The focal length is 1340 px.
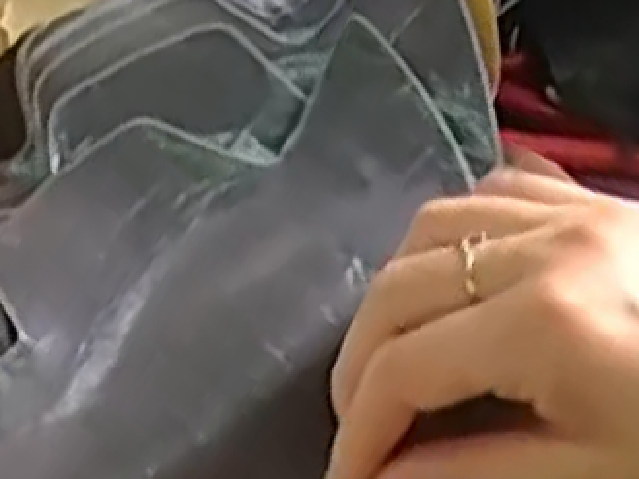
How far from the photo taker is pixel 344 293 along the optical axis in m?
0.373

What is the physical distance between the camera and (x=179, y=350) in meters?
0.366

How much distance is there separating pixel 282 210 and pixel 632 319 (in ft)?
0.429

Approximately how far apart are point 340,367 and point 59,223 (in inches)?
4.21

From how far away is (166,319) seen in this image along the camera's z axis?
1.227ft

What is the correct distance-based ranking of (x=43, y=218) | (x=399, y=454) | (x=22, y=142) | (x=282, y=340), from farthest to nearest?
(x=22, y=142) > (x=43, y=218) > (x=282, y=340) > (x=399, y=454)

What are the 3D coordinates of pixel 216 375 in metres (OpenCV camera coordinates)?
(-0.027, 0.036, 0.358)

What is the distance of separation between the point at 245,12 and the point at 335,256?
10.4 centimetres

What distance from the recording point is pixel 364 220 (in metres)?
0.385

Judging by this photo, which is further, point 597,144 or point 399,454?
point 597,144

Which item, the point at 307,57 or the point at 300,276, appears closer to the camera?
the point at 300,276

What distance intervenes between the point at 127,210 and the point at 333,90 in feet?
0.237

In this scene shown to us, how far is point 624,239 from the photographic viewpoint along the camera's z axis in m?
0.308

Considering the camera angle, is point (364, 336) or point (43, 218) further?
point (43, 218)

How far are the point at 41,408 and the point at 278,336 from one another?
6.6cm

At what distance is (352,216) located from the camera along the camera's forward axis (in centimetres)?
38.6

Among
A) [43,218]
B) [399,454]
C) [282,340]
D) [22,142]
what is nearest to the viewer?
[399,454]

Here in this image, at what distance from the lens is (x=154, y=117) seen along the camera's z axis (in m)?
0.424

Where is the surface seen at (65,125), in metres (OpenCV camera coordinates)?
(-0.081, -0.036, 0.432)

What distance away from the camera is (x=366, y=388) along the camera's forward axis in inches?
12.63

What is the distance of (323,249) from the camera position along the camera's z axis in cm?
38.3

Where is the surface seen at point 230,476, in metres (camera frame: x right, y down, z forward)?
(-0.023, 0.061, 0.347)

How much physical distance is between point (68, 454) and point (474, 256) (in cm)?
11.8
